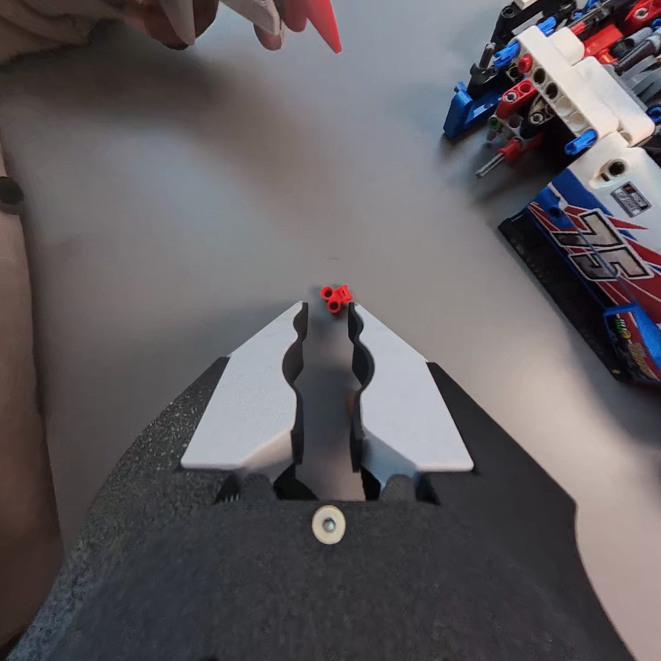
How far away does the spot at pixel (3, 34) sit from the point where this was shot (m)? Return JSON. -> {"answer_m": 0.184}
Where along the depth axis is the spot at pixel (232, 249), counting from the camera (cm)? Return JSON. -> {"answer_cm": 17.3}
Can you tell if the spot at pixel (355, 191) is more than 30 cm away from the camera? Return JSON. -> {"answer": false}
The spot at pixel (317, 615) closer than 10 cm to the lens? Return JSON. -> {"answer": true}
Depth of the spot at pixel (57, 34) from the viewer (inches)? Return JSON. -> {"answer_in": 7.3}
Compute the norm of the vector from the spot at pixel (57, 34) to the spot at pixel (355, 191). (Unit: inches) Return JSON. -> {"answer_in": 9.0}
